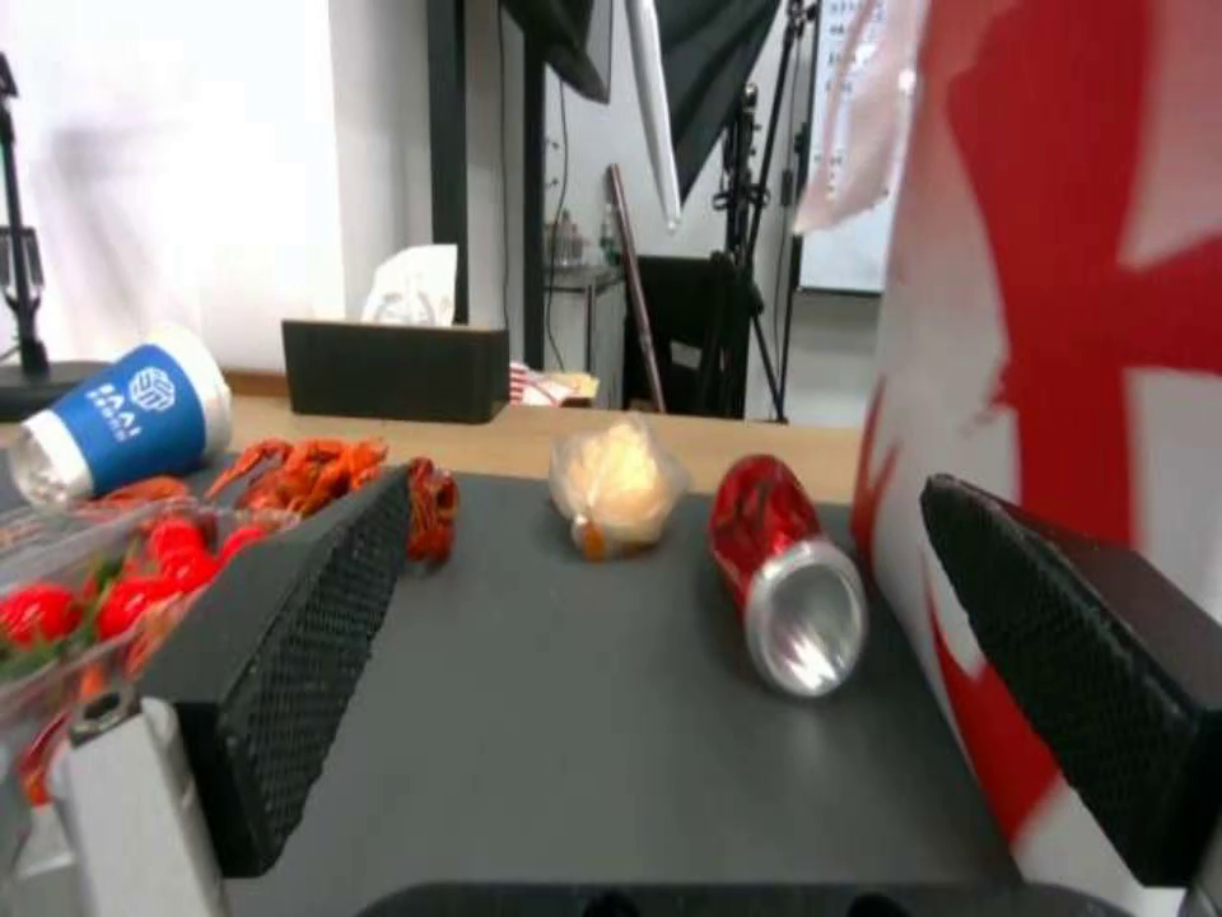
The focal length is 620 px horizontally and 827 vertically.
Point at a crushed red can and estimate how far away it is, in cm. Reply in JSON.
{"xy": [796, 587], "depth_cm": 28.6}
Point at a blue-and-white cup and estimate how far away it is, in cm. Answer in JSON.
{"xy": [150, 415], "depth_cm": 46.1}
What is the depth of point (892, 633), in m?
0.344
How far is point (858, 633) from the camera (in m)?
0.290
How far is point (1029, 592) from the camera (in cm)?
9.3
